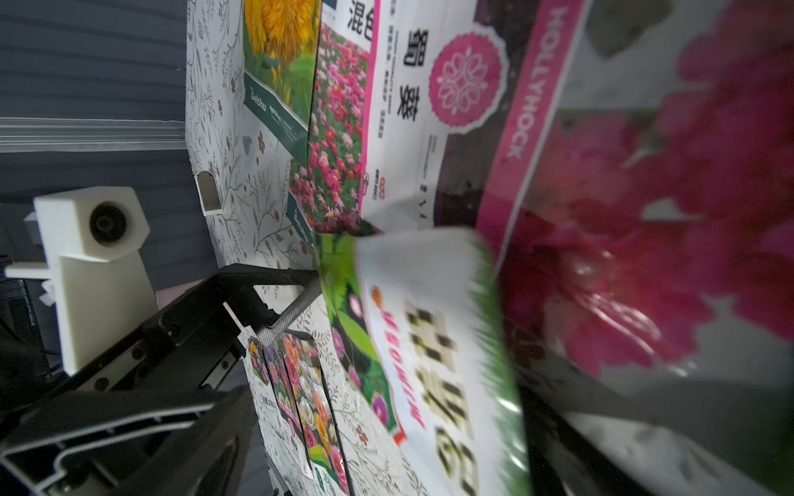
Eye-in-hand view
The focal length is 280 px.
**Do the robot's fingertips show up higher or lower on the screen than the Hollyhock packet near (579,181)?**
lower

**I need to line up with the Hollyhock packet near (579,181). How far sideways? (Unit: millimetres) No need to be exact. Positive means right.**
47

